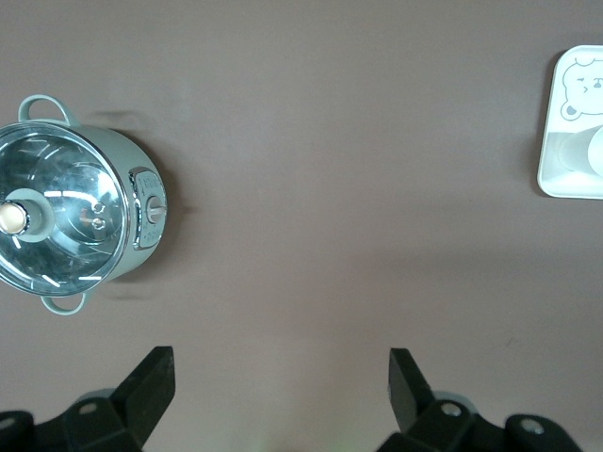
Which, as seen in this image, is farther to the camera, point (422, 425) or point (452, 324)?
point (452, 324)

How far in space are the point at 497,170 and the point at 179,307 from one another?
1.918 feet

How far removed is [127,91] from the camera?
1.939 feet

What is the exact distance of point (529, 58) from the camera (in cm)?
54.4

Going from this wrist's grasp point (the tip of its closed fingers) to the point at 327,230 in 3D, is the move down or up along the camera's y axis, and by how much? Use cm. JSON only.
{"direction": "up", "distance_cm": 6.2}

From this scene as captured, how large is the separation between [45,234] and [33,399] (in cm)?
44.5

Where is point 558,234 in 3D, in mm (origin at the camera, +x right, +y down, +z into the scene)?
(411, 6, 586)

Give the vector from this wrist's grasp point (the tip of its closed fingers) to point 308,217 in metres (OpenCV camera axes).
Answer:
(0.017, -0.082, 0.445)

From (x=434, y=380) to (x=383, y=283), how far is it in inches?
7.97

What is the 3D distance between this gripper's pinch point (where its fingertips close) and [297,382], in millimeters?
543

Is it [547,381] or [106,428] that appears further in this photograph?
[547,381]

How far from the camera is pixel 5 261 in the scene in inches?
20.18

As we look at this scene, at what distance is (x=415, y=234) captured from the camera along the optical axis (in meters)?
0.602

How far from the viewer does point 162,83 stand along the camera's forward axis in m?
0.585

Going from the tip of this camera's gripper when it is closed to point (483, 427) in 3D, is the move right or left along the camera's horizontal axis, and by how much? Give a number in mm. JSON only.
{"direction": "right", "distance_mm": 63}

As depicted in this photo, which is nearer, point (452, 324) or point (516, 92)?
point (516, 92)

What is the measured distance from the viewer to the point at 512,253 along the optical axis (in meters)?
0.597

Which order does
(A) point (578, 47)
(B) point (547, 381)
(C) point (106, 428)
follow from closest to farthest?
(C) point (106, 428)
(A) point (578, 47)
(B) point (547, 381)

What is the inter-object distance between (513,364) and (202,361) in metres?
0.554

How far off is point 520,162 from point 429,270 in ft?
0.730

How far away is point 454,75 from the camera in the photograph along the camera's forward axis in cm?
55.5

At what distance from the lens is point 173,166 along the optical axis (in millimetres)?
608

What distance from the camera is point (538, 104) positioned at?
554 mm

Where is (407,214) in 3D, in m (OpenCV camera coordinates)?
(0.168, -0.026, 0.597)

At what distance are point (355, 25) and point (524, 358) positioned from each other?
0.617 m

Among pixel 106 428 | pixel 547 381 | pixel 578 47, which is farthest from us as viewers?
pixel 547 381

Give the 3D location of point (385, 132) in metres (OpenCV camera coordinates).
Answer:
(0.129, -0.155, 0.577)
